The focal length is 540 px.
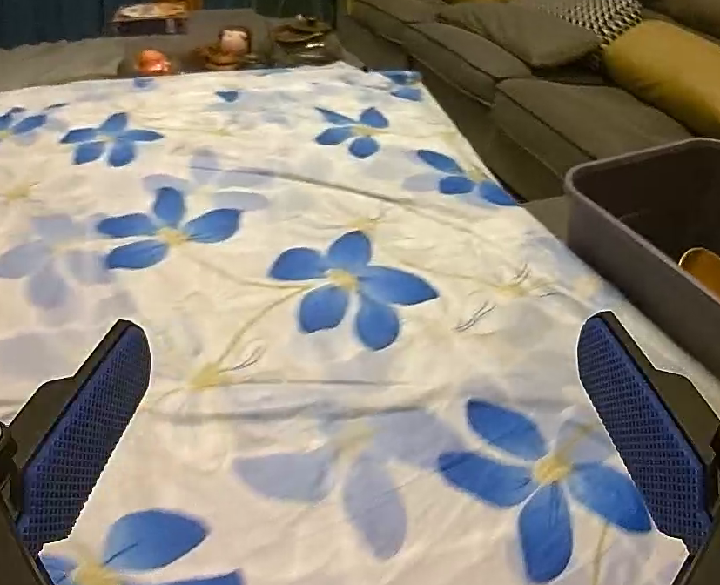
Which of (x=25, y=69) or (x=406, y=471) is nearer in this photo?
(x=406, y=471)

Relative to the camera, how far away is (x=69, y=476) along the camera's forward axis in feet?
0.25

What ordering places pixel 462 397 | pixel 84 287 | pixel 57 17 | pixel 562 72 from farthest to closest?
1. pixel 57 17
2. pixel 562 72
3. pixel 84 287
4. pixel 462 397

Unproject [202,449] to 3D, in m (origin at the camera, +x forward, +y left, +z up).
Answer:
(0.230, 0.071, -0.075)

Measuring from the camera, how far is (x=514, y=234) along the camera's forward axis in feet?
1.27

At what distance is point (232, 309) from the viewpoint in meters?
0.30

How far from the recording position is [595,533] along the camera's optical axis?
21.0 centimetres

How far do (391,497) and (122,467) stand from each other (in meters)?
0.12

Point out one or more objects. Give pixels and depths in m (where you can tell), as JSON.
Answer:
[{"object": "low table", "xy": [214, 19]}, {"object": "blue-flowered cloth", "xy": [196, 232], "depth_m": 0.348}, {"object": "gold cup", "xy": [716, 278]}, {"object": "bin", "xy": [639, 225]}]

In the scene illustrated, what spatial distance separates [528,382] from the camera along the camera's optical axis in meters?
0.28

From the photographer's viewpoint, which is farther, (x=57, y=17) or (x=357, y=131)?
(x=57, y=17)

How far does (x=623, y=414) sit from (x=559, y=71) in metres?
1.85

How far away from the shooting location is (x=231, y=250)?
340mm

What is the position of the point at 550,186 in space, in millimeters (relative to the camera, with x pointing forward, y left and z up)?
(1430, -547, 288)

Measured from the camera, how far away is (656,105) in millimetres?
1476

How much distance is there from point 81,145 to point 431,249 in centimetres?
32.0

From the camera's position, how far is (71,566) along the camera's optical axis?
0.569ft

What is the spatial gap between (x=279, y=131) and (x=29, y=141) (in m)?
0.25
